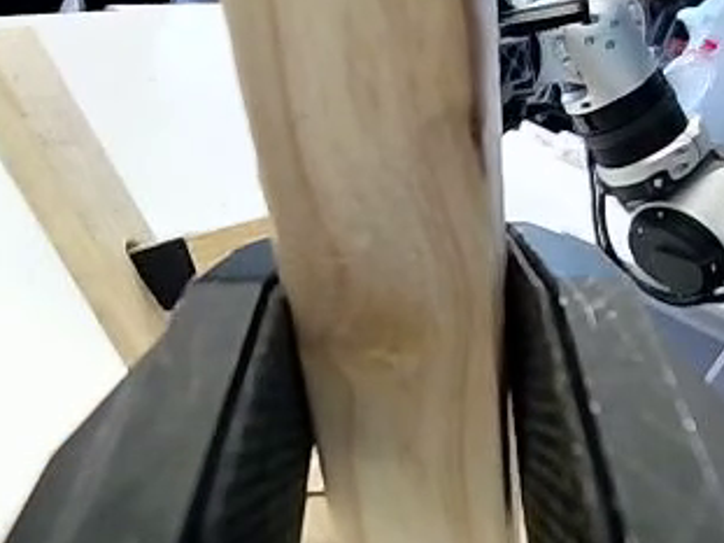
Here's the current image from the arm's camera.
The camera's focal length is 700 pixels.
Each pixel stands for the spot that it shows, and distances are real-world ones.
- range the spot at <571, 355> to the spot at <352, 108>: 3.1 centimeters
- camera depth of the spot at <634, 189>: 43.7 centimeters
- est. distance the spot at <268, 185> to the spot at <492, 439>: 3.9 centimeters
- the spot at <268, 185> camera distance: 7.0 centimeters
- the spot at <492, 439>/the spot at <620, 157> closer to camera: the spot at <492, 439>
- measured distance the spot at <662, 154> to the spot at <634, 189>: 2.9 centimeters
- the spot at <571, 355> distance from lens: 6.5 centimeters
